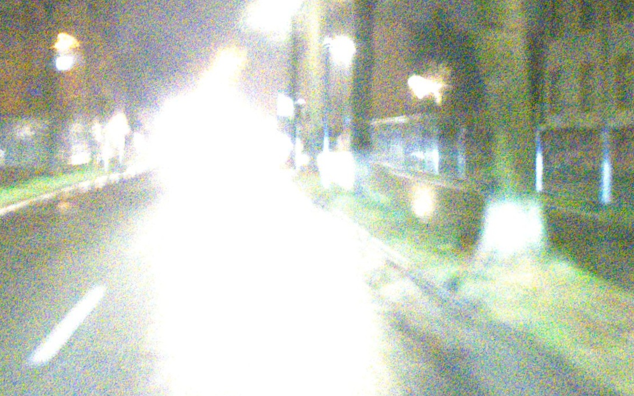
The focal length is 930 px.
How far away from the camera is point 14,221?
58.0 feet

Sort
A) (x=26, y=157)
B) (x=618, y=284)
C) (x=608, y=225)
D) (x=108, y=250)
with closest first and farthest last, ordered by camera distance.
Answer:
(x=618, y=284) < (x=108, y=250) < (x=608, y=225) < (x=26, y=157)

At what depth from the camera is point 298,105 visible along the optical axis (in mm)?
50833

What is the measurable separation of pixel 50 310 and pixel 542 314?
13.9 ft

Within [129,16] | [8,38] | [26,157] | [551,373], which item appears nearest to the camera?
[551,373]

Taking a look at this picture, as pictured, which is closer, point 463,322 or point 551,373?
point 551,373

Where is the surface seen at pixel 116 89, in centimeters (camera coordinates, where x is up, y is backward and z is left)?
(493, -4344, 955)

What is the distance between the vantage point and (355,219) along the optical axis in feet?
55.4

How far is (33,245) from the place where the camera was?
13.0m

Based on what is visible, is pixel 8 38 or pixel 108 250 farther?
pixel 8 38

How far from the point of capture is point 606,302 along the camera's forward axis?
27.7 feet

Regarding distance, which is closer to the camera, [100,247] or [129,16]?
[100,247]

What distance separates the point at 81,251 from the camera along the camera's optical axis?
12.4 meters

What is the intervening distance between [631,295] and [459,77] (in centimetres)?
290

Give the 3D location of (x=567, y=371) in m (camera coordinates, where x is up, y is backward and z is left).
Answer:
(-1.10, -6.38, -1.66)

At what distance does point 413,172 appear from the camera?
111ft

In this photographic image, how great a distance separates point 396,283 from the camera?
10.1 meters

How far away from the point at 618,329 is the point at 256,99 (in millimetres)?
44657

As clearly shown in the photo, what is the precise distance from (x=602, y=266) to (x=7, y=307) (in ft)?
20.1

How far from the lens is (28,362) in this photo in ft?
20.9

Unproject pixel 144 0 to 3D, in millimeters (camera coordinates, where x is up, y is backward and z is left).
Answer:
(6230, -30188, 5724)

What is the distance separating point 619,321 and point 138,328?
3711 mm

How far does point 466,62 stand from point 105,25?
28.8 m
